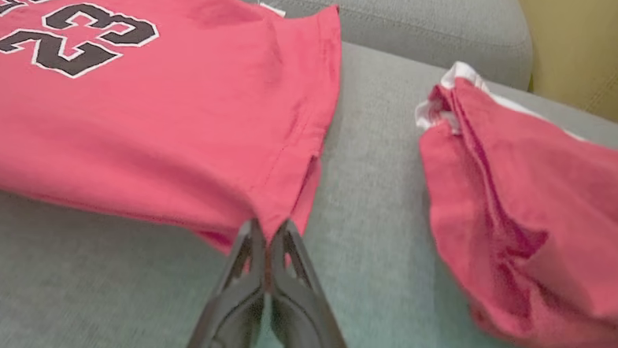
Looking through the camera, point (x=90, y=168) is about 14.1 centimeters away.
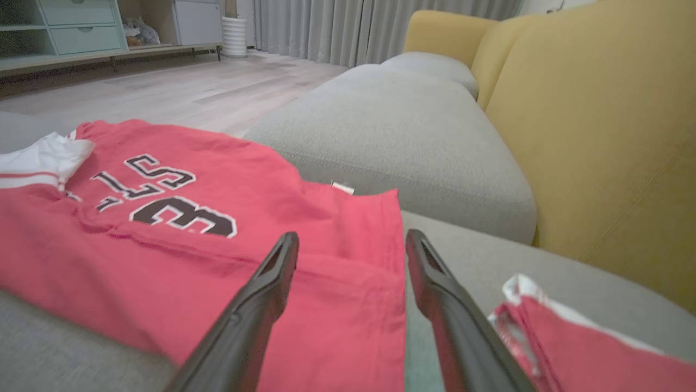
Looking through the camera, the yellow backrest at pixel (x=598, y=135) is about 37.7 centimeters away.
